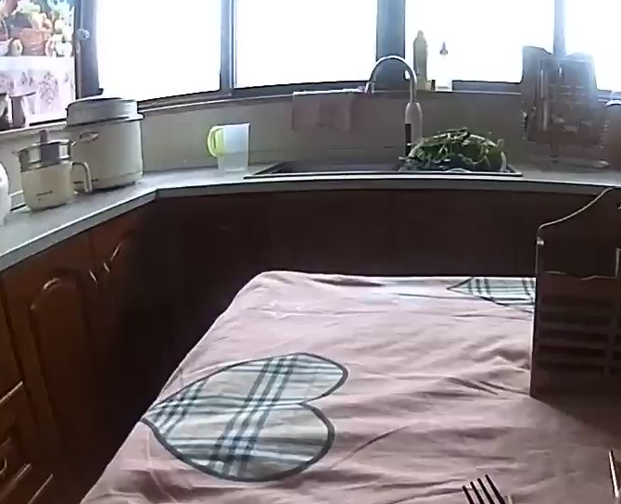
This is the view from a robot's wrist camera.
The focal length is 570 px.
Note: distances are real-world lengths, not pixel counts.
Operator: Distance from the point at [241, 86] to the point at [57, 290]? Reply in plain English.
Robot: Looks like 4.5ft.
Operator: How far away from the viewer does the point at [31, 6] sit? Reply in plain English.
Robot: Close to 6.5ft.
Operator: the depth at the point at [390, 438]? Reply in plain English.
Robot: I'd say 1.4ft.
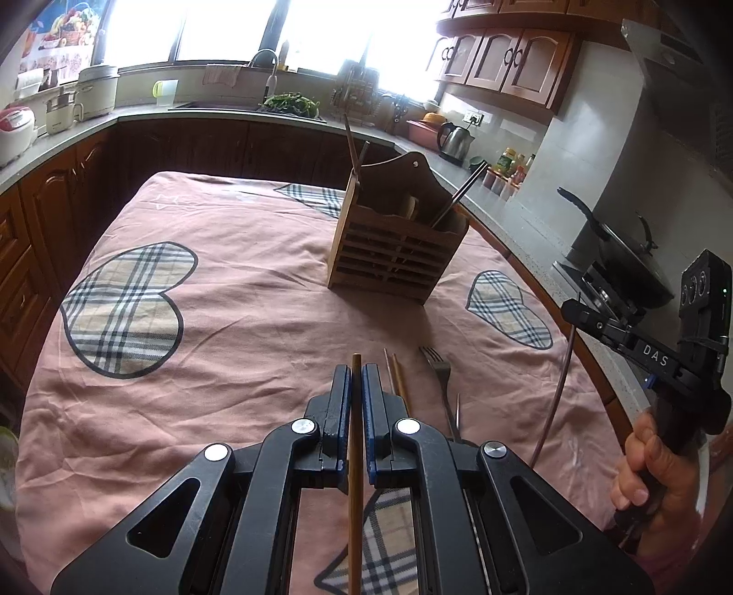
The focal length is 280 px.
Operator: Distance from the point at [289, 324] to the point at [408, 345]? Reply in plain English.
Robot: Looks like 0.5ft.
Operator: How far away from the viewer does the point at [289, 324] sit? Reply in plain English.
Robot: Close to 1.0ft.
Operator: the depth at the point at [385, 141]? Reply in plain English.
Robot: I'd say 4.1ft.
